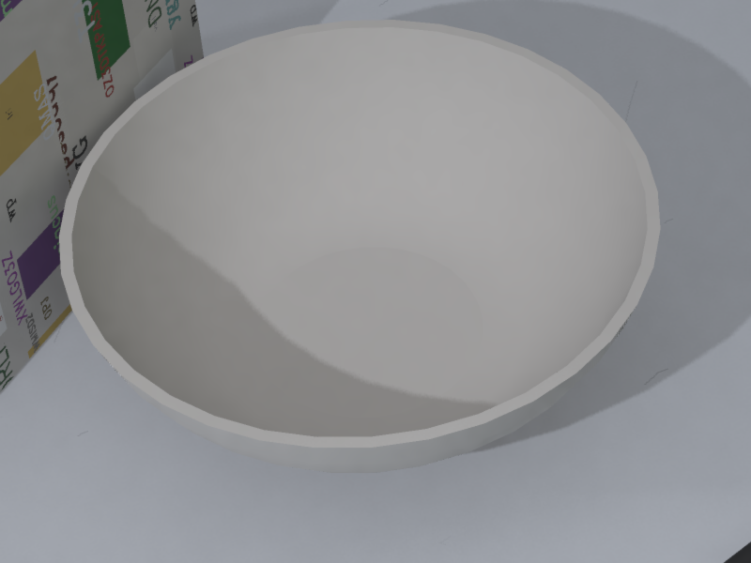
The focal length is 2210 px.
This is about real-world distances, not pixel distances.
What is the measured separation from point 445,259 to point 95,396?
0.316ft

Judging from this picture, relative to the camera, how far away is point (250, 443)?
483 mm

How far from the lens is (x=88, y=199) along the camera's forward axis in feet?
1.763

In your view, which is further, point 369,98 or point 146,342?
point 369,98

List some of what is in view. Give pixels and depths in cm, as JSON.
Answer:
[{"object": "bowl", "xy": [360, 242], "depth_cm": 57.5}]

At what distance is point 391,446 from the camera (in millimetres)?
476

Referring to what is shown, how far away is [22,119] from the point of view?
0.518m

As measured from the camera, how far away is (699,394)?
1.767 feet

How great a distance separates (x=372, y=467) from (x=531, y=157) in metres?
0.113

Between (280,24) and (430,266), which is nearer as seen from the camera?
(430,266)

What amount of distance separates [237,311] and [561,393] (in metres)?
0.104

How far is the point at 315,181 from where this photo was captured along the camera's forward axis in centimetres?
58.0

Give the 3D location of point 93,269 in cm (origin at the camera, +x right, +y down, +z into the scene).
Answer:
(-6.8, -0.3, 53.1)

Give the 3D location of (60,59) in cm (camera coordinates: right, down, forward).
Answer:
(-7.5, -5.3, 52.4)

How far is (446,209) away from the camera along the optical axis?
576 millimetres

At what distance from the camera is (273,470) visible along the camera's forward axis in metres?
0.530

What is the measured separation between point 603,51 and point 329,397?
0.490 feet

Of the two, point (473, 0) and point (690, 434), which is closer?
point (690, 434)
